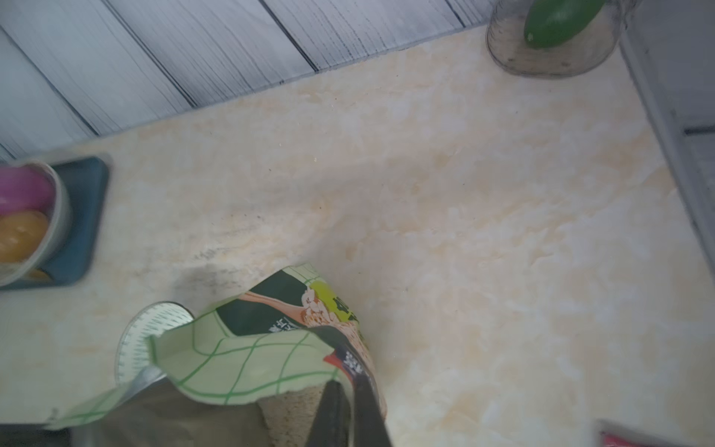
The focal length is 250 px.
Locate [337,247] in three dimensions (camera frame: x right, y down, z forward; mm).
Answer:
(-21, 15, 321)

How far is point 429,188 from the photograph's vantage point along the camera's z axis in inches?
12.16

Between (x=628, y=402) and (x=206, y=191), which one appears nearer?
(x=628, y=402)

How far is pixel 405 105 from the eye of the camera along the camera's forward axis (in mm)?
341

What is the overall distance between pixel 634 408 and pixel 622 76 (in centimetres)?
32.0

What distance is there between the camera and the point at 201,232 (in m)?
0.374

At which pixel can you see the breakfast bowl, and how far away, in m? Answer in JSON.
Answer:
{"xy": [154, 320], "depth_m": 0.308}

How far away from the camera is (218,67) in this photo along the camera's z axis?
388 millimetres

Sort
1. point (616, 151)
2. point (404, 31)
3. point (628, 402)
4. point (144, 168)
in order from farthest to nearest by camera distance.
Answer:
point (144, 168) > point (404, 31) > point (616, 151) > point (628, 402)

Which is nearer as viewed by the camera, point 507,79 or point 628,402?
point 628,402

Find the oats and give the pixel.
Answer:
(294,402)

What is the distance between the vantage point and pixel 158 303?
0.306 meters

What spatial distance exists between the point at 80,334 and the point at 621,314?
69.6 cm

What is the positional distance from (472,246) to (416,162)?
11.7cm

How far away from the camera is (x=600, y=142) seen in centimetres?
27.4

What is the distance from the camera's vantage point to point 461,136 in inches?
12.34

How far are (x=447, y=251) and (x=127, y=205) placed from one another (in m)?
0.504

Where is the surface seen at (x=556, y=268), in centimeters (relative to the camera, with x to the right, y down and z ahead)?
(21.1, 3.2, 26.0)

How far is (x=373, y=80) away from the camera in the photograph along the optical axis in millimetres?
362
